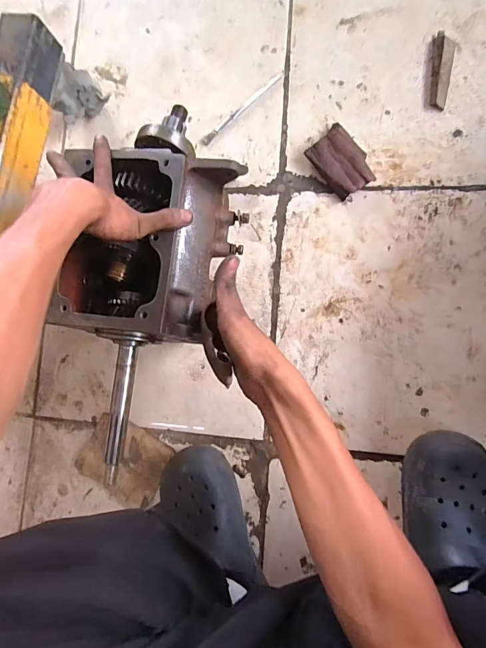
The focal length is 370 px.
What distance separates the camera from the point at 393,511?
1.727ft

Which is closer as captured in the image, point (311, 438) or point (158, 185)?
point (311, 438)

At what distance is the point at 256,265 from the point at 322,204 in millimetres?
141

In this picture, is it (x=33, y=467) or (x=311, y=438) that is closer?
(x=311, y=438)

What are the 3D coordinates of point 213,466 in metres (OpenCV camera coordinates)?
(-0.042, 0.202, 0.528)

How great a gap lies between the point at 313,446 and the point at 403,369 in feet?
0.93

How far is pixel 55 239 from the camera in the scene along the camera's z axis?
261 mm

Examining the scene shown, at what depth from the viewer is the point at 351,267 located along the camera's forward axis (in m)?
0.57

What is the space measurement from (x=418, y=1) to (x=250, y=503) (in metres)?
0.83

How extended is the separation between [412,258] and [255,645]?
504 millimetres

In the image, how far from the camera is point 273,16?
63.0 cm

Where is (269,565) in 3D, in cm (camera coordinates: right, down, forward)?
(3.9, 35.8, 54.8)

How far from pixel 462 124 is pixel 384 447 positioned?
49.6 centimetres

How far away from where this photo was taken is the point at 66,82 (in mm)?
581

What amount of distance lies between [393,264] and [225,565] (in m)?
0.48

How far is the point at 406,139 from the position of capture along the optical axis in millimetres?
573

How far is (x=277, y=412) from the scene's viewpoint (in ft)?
1.09

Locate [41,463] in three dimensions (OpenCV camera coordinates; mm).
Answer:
(-340, 235, 625)

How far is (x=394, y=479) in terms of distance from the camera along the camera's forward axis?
1.740 ft

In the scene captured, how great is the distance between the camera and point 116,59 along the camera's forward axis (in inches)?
26.48

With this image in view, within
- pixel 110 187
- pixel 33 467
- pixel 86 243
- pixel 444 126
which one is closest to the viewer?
pixel 110 187

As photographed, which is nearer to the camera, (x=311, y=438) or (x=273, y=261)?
(x=311, y=438)

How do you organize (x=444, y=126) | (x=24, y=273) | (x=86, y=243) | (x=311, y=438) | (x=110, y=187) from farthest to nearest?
(x=444, y=126)
(x=86, y=243)
(x=110, y=187)
(x=311, y=438)
(x=24, y=273)
